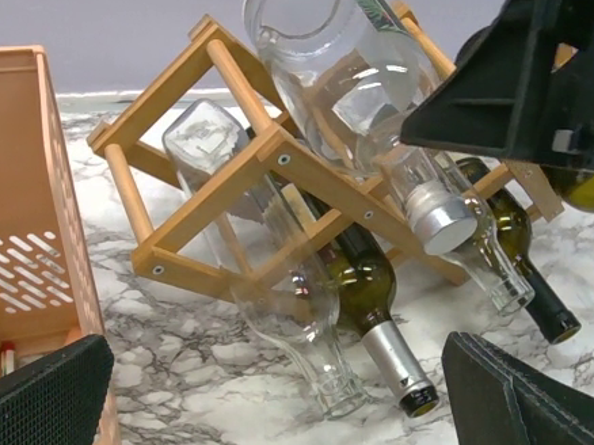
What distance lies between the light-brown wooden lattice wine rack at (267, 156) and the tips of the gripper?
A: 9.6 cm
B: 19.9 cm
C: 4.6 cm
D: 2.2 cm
B: 19.9 cm

